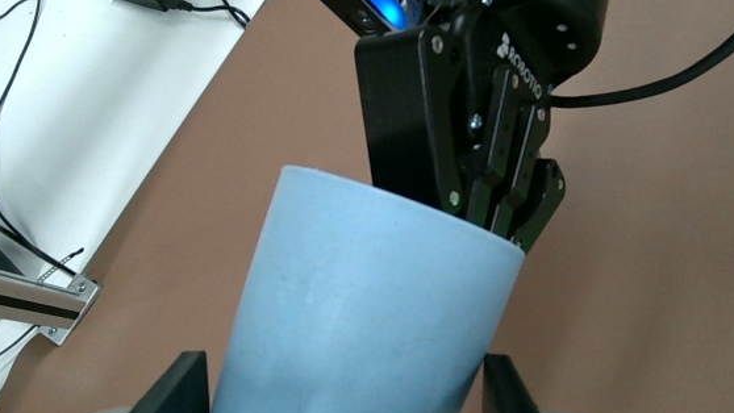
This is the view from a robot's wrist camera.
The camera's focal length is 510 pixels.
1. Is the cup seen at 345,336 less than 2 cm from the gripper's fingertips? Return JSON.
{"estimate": false}
